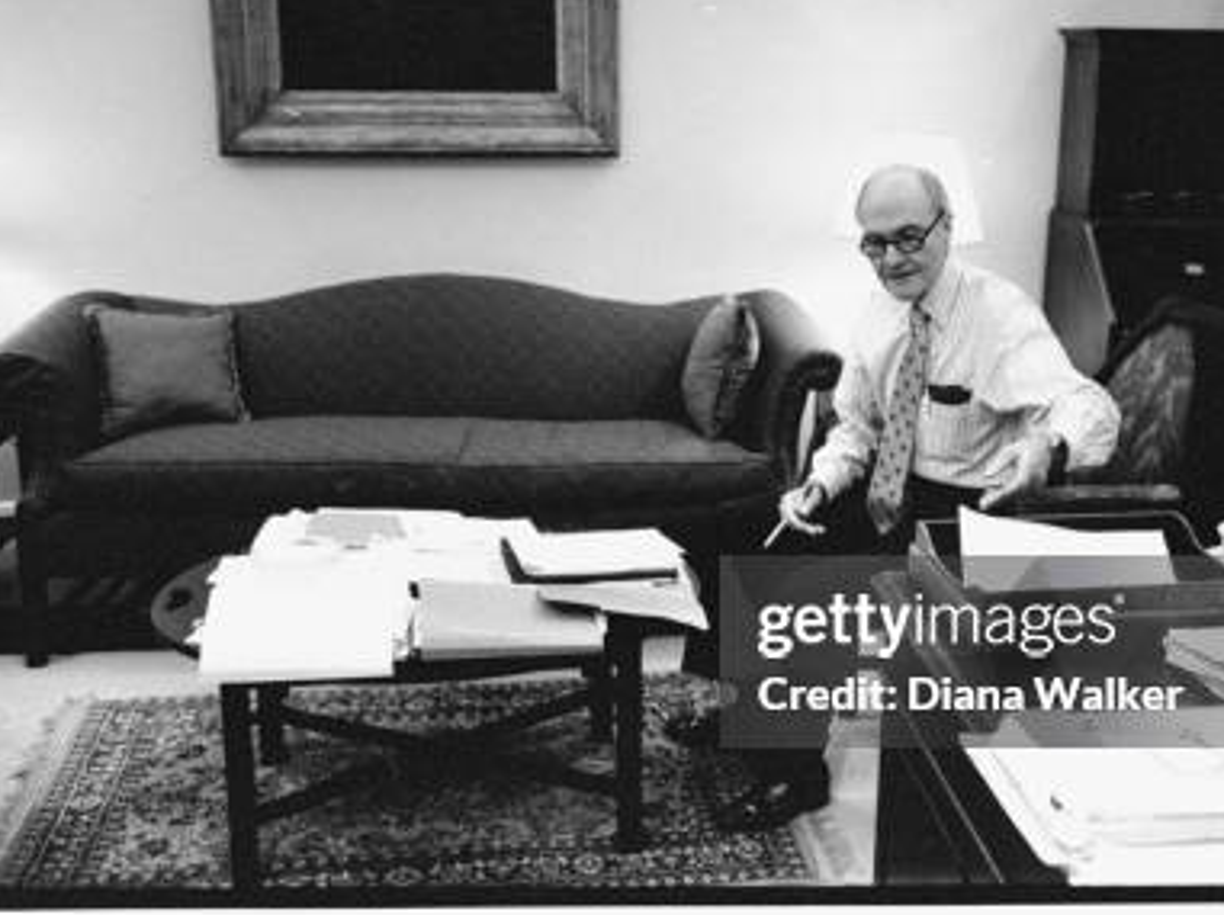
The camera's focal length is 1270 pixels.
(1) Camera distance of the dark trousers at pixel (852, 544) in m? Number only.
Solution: 2.6
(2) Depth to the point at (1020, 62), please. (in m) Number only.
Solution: 2.6
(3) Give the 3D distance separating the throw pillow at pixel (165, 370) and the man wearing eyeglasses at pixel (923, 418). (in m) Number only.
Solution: 1.6
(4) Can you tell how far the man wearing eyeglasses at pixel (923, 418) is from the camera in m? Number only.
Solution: 2.7
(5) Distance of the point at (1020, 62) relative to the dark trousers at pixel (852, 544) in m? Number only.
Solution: 1.0
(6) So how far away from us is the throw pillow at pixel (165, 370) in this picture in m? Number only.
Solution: 2.8
